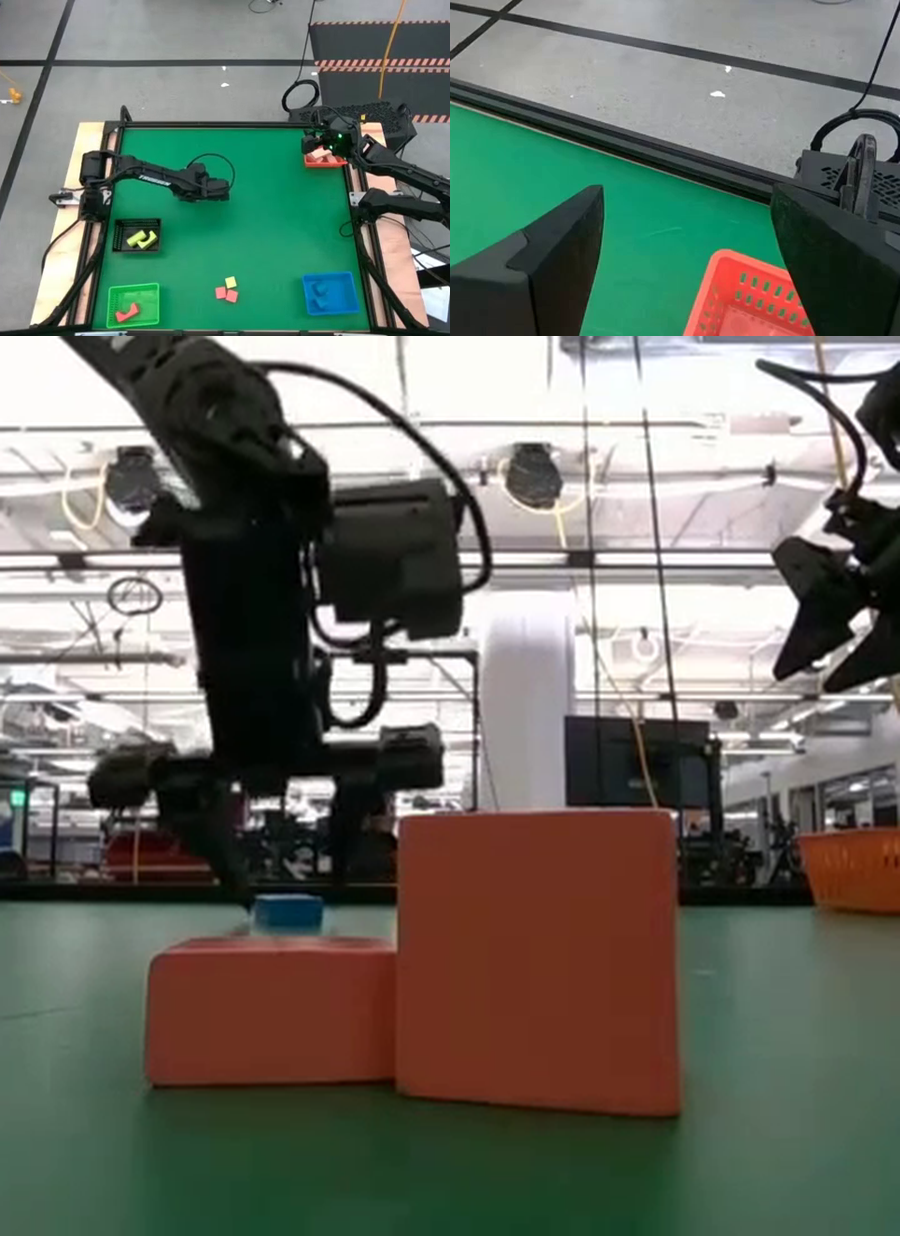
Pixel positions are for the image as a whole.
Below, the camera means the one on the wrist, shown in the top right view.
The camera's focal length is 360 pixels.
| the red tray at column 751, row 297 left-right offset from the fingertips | right 52 mm |
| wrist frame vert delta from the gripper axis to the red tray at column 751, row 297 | down 118 mm |
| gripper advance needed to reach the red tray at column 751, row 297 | 80 mm |
